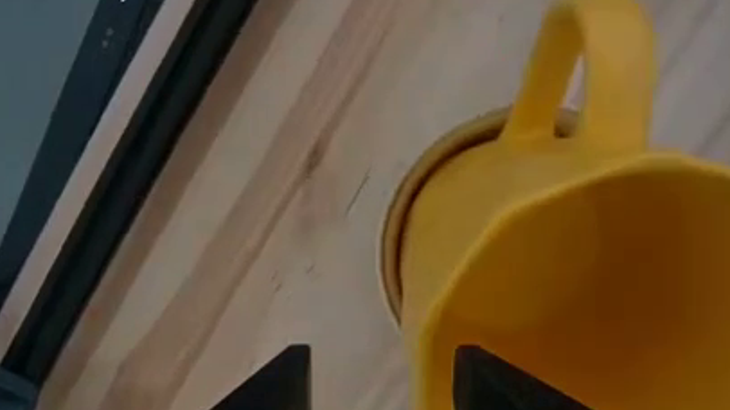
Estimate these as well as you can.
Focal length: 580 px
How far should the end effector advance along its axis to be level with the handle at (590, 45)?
about 1.2 inches
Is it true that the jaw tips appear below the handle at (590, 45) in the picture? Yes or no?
yes
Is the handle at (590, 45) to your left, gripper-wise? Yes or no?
no
